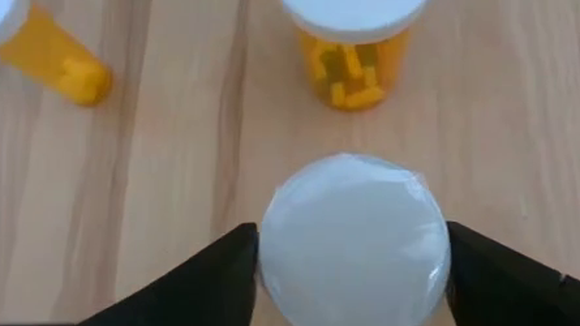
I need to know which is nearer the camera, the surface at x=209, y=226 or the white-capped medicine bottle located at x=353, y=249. Looking at the surface at x=209, y=226 and the white-capped medicine bottle located at x=353, y=249, the camera sits closer to the white-capped medicine bottle located at x=353, y=249.
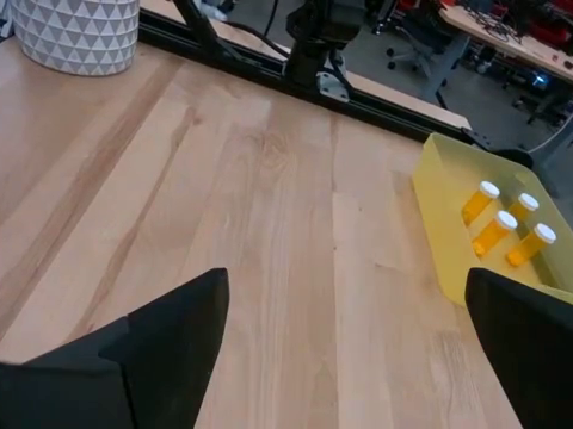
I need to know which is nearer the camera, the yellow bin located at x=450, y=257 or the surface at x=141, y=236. Looking at the yellow bin located at x=450, y=257 and the surface at x=141, y=236, the camera sits closer to the surface at x=141, y=236.
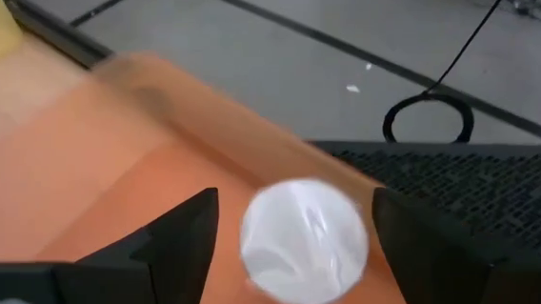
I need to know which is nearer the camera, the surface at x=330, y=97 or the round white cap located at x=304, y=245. Looking at the surface at x=330, y=97 and the round white cap located at x=304, y=245, the camera sits closer to the round white cap located at x=304, y=245.
